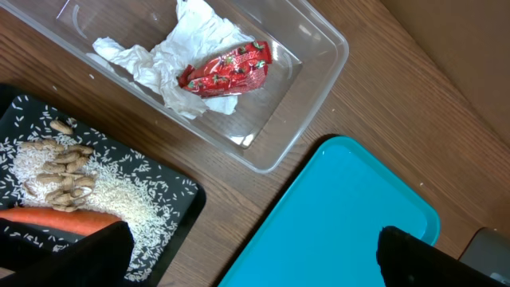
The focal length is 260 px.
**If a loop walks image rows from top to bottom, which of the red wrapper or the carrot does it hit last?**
The carrot

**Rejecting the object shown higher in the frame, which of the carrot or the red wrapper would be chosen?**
The carrot

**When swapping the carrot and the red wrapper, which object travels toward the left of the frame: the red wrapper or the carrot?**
The red wrapper

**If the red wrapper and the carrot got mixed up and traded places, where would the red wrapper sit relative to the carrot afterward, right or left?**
Left

